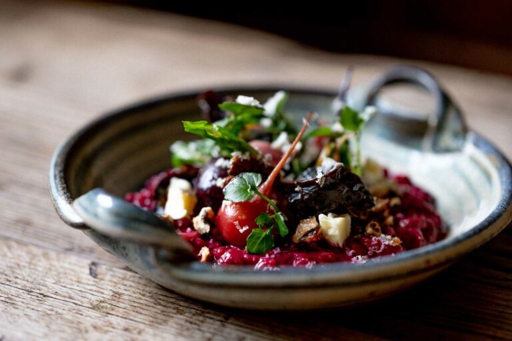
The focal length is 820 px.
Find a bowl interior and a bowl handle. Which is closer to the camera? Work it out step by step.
Bowl interior: pixel (161, 126), depth ≈ 51.3 cm
Bowl handle: pixel (130, 223), depth ≈ 33.0 cm
Depths: 33.0 < 51.3
Closer to the camera: bowl handle
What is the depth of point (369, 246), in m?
0.38
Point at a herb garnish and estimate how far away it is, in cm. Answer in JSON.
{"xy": [263, 220], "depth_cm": 37.3}
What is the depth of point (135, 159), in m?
0.49
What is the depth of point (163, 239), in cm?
33.2
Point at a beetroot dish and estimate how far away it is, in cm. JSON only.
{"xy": [285, 190], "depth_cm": 40.0}
